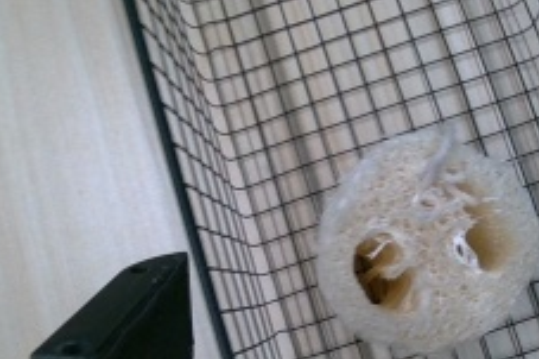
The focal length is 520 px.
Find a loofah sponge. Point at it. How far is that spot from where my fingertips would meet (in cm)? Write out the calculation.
Where the fingertips would meet: at (367, 274), depth ≈ 11.2 cm
Loofah sponge: at (430, 231), depth ≈ 14.2 cm
Forward = object depth - fingertip depth = 14.2 - 11.2 = 3.0 cm
Right of the fingertips ≈ 2.0 cm
Down from the fingertips ≈ -1.0 cm
Total distance = √(forward² + right² + down²) = √(3.0² + 2.0² + (-1.0)²) = 3.7 cm
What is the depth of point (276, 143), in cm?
23.1
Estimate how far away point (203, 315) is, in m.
0.23
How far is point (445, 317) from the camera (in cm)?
14.4
